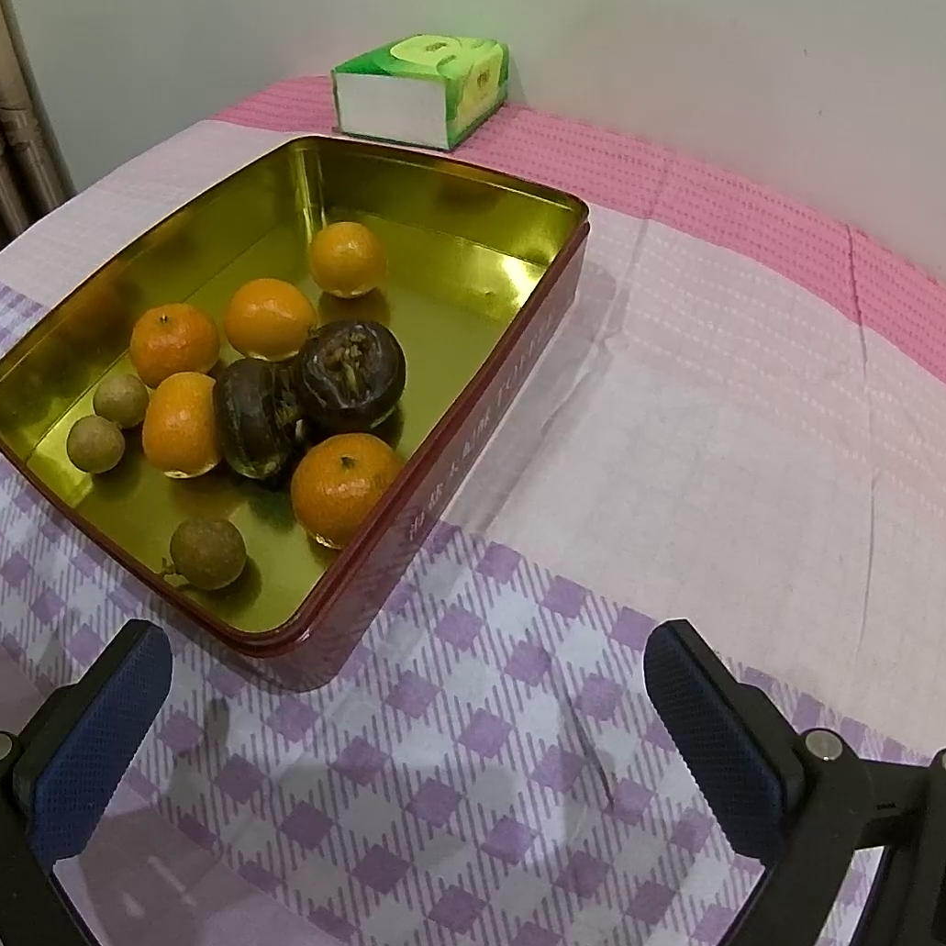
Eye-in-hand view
Which is at a greater distance from the camera, the lilac checked cloth or the dark brown fruit at pixel (352, 362)?
Answer:
dark brown fruit
What would you say the width of the dark brown fruit at pixel (352, 362) is, in inches?
Answer:
1.4
Now find how far the orange at pixel (342, 478) is from the lilac checked cloth at pixel (484, 809). In inches, please.
Answer:
4.3
